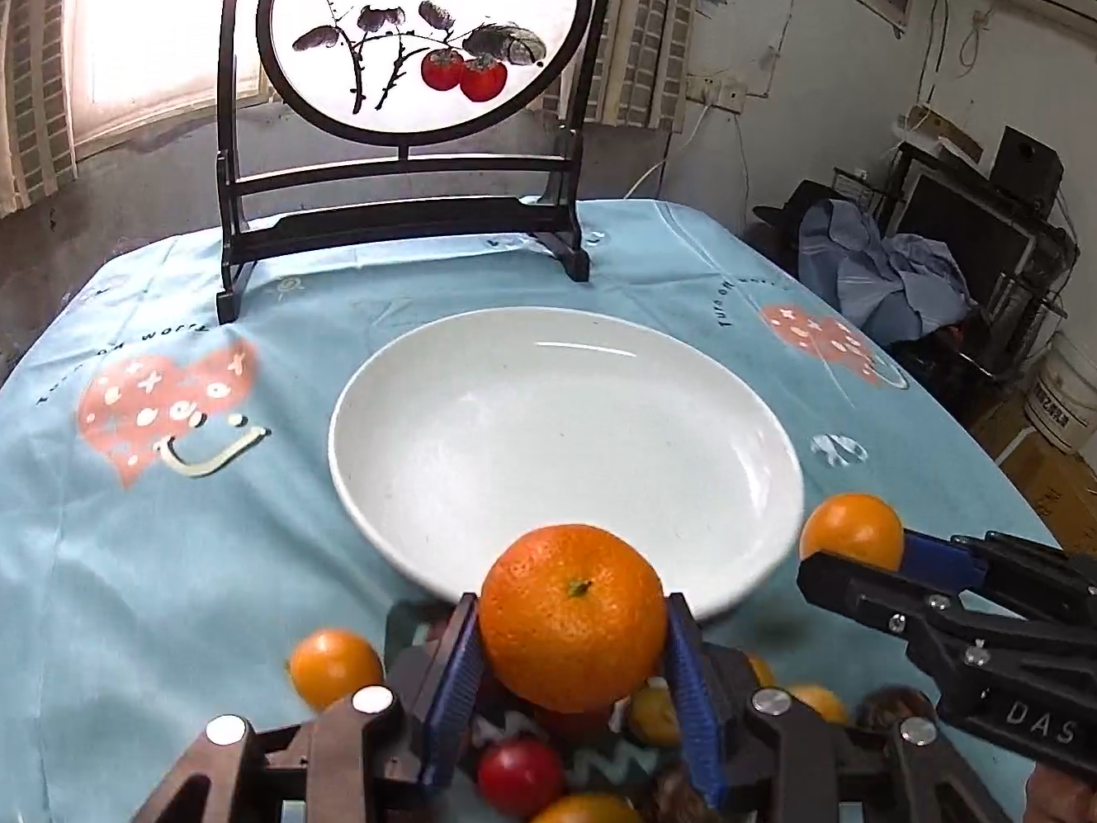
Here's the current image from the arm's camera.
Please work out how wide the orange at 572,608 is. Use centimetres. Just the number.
4.2

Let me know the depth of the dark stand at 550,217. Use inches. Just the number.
19.3

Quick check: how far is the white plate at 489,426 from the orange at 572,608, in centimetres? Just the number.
21.1

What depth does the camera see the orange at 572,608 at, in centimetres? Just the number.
10.2

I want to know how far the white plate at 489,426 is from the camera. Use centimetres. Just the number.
29.9

